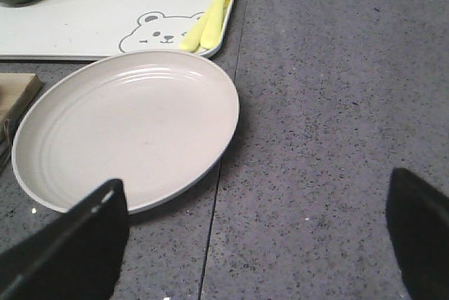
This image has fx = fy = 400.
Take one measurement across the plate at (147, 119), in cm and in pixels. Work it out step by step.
Physical size: about 19.4 cm
Edges: (17, 131), (233, 131)
Size in pixels = 233 - 17 = 216 px
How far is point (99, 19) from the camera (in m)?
0.543
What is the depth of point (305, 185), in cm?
33.0
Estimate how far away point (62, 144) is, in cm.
37.9
